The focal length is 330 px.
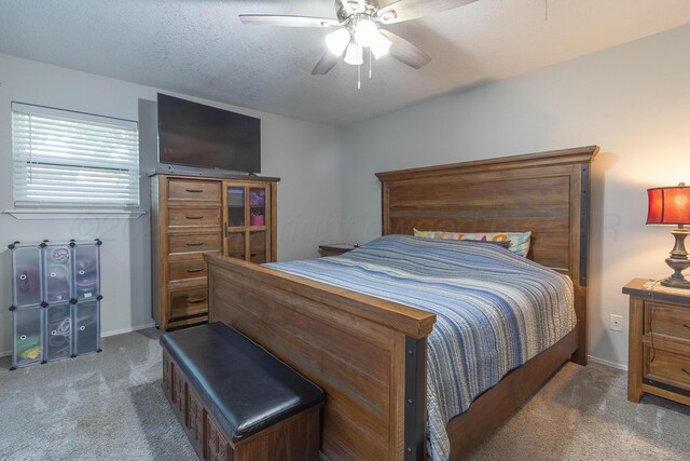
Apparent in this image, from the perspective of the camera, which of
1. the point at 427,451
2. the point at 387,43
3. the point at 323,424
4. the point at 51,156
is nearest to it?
the point at 427,451

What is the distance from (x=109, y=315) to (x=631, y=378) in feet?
13.1

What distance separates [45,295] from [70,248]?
1.21 ft

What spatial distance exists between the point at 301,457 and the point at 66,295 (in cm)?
239

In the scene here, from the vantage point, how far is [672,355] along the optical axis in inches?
73.6

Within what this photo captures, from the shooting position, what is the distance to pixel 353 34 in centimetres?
178

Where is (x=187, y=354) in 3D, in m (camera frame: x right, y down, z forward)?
(-0.78, 0.62, 1.65)

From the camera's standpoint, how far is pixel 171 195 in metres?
2.89

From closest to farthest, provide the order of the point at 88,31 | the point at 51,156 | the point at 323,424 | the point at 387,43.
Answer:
the point at 323,424 < the point at 387,43 < the point at 88,31 < the point at 51,156

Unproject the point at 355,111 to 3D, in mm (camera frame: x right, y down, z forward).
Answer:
(120, -1386, 3877)

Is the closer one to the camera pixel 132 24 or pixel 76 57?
pixel 132 24

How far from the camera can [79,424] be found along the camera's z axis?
174 cm

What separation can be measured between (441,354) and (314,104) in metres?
3.11

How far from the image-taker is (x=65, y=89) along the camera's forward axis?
2.76 m

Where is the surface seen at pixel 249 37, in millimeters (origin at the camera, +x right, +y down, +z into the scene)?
(-647, -1309, 2250)

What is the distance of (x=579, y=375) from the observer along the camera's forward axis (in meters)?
2.32

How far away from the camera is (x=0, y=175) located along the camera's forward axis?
2541 millimetres

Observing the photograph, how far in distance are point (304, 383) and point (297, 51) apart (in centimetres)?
224

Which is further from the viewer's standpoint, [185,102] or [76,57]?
[185,102]

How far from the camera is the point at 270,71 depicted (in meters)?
2.80

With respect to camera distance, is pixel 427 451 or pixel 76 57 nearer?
pixel 427 451

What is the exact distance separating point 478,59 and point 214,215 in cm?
263

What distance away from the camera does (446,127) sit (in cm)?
337
